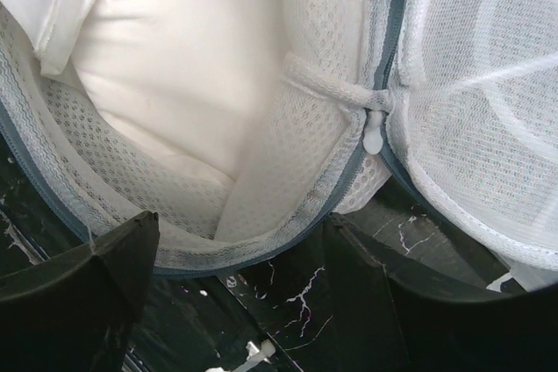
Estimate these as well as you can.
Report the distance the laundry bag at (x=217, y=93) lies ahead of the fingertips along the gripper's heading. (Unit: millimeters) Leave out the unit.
53
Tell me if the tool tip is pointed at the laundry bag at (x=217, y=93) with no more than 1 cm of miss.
No.
